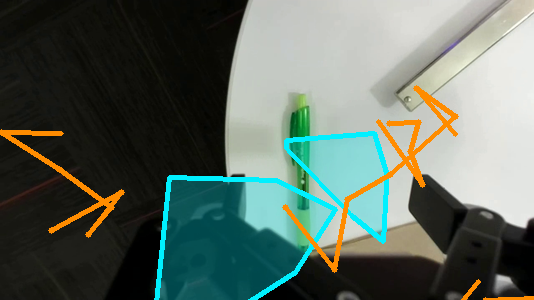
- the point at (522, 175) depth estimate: 234 mm.
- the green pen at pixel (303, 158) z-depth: 235 mm.
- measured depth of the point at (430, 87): 209 mm.
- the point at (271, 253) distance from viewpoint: 87 mm.
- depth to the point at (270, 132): 236 mm.
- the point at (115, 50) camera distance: 880 mm.
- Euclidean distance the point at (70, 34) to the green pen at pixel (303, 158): 938 mm.
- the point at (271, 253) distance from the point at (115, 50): 963 mm.
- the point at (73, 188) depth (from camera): 1007 mm.
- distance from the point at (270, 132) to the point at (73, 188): 1016 mm.
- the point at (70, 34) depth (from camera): 876 mm.
